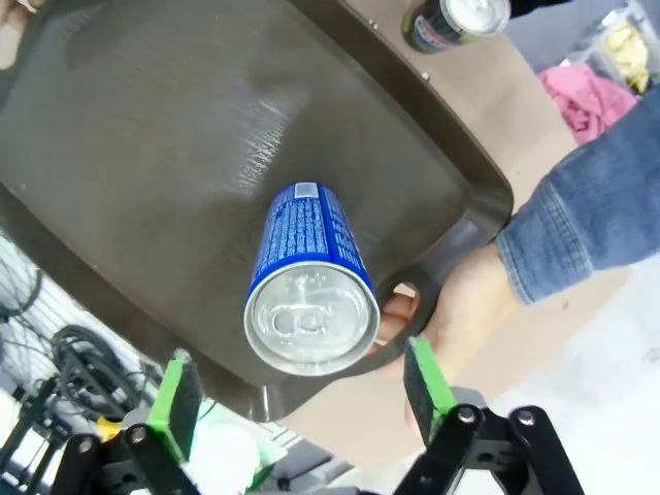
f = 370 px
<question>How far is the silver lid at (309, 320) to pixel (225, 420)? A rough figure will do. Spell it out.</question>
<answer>Seven hundred six millimetres.</answer>
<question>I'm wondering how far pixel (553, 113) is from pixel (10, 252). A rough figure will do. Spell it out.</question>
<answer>Nine hundred fifty-six millimetres.</answer>
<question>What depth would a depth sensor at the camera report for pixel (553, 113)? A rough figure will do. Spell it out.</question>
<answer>Three hundred ninety millimetres.</answer>
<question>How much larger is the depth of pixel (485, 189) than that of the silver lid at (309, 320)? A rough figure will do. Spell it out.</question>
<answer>One hundred nine millimetres.</answer>
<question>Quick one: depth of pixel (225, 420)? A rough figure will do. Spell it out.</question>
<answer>Seven hundred thirty-two millimetres.</answer>
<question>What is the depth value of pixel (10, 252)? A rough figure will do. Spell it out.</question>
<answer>Five hundred sixty-two millimetres.</answer>
